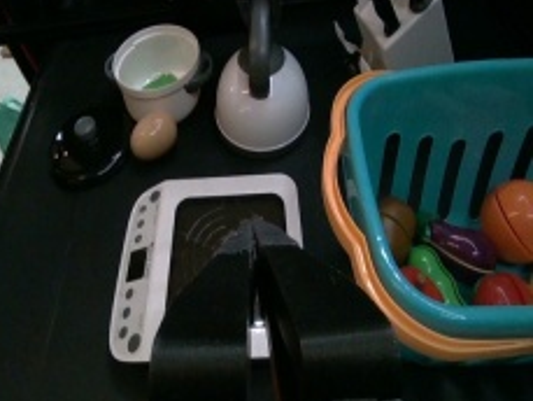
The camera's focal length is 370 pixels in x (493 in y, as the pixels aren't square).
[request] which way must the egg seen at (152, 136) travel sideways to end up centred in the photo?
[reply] Right
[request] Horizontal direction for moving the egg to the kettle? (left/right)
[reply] Right
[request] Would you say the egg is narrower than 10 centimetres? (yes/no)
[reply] Yes
